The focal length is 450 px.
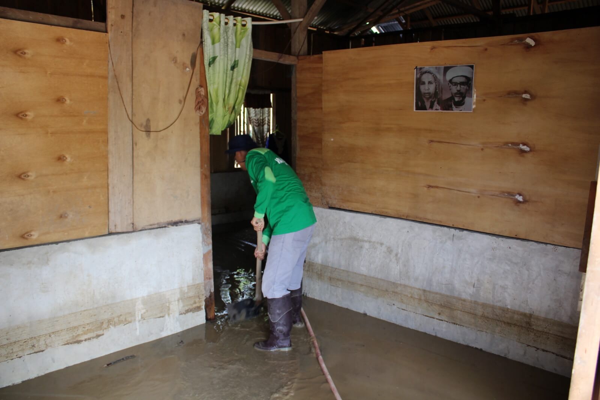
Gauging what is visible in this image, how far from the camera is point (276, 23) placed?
4.56 m

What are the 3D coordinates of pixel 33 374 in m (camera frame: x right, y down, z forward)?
(-1.92, 1.25, 3.25)

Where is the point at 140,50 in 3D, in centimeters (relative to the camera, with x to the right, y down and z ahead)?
(-130, -121, 368)

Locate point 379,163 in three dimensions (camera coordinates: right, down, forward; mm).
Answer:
(772, -351, 4379)

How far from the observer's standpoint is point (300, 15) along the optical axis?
4910 mm

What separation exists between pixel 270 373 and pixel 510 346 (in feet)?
6.35

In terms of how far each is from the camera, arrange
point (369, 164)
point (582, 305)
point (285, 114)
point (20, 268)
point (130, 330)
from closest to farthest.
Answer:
1. point (582, 305)
2. point (20, 268)
3. point (130, 330)
4. point (369, 164)
5. point (285, 114)

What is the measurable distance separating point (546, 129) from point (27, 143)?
3.78m

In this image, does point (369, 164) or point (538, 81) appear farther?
point (369, 164)

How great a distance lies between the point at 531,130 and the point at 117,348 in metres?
3.73

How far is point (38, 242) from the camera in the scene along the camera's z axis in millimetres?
3254

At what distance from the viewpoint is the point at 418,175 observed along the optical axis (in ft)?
13.5

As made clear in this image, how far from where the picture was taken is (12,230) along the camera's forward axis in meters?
3.13

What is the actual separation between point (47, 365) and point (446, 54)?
3.98 meters

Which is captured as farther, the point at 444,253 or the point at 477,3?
the point at 477,3

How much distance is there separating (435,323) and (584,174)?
173 centimetres

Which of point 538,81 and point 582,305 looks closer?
point 582,305

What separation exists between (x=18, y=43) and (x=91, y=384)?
2416mm

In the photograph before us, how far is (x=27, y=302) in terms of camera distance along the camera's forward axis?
3.21m

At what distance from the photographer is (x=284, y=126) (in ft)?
35.7

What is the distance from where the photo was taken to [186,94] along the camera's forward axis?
157 inches

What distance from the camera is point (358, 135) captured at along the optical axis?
4.51m

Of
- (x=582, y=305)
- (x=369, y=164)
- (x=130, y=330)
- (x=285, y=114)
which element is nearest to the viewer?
(x=582, y=305)
